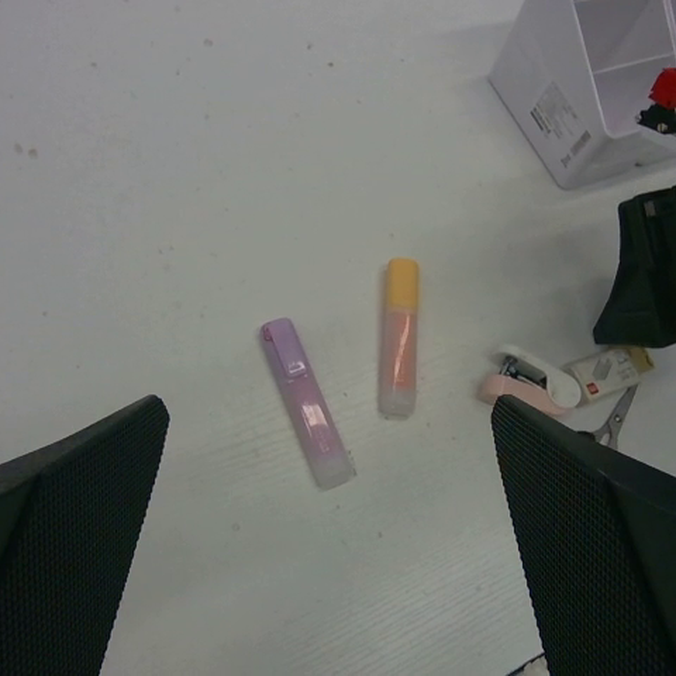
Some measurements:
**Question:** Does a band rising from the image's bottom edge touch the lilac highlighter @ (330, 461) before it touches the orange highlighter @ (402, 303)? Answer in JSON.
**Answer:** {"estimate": "yes"}

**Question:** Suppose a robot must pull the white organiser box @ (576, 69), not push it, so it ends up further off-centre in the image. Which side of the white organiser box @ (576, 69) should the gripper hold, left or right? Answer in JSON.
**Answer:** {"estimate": "right"}

